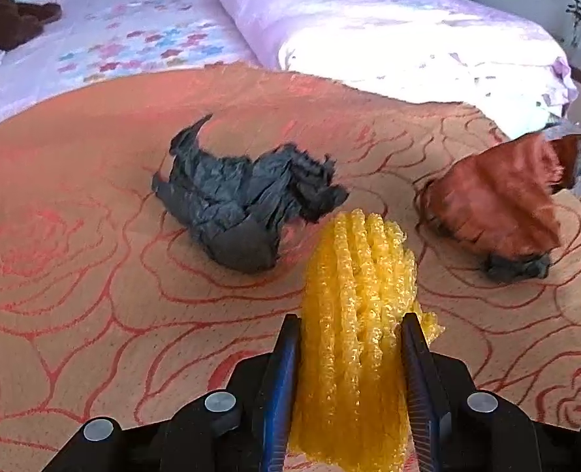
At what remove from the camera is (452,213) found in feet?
0.64

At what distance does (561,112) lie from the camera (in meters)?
0.97

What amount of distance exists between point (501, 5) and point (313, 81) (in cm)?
225.7

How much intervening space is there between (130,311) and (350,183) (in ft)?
0.51

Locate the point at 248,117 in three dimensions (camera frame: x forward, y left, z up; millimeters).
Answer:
(319, 36, 96)

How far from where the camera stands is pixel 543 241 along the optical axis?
0.584 ft

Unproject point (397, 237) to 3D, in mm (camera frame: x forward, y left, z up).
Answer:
(125, -34, -1)

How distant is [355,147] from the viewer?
0.950 ft

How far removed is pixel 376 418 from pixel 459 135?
0.950 feet

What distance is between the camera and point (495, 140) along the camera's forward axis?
1.040 feet

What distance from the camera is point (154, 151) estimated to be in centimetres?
27.9

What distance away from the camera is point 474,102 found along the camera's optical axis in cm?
76.2

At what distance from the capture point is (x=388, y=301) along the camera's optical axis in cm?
10.8

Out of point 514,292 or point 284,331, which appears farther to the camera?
point 514,292

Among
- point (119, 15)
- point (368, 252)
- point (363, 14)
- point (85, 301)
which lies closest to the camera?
point (368, 252)

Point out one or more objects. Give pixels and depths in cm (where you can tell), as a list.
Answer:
- crumpled black bag (243, 200): 17.3 cm
- yellow foam net (357, 318)

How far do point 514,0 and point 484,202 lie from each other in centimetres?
238.9

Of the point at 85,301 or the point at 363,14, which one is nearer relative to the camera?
the point at 85,301
